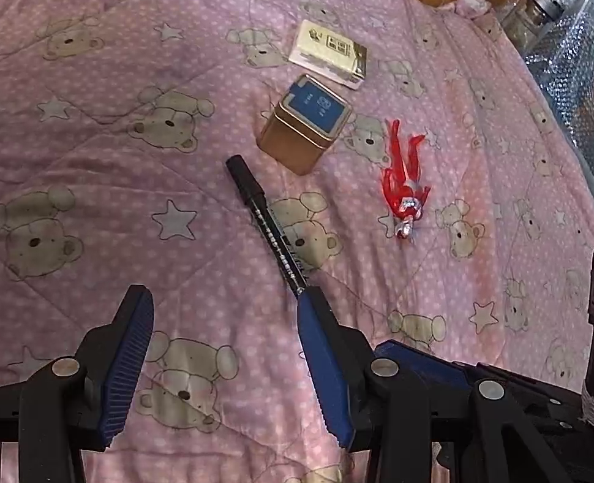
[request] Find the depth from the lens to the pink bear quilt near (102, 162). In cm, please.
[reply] approximately 22.4 cm
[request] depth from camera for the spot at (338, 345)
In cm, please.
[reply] approximately 9.5 cm
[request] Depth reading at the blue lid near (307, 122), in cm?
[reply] approximately 24.6 cm
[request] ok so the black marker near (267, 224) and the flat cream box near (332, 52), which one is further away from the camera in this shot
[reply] the flat cream box
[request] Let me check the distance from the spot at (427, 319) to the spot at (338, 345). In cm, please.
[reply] approximately 21.8 cm
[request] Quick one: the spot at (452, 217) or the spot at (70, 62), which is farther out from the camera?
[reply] the spot at (452, 217)
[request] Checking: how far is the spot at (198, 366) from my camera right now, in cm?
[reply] approximately 20.8 cm
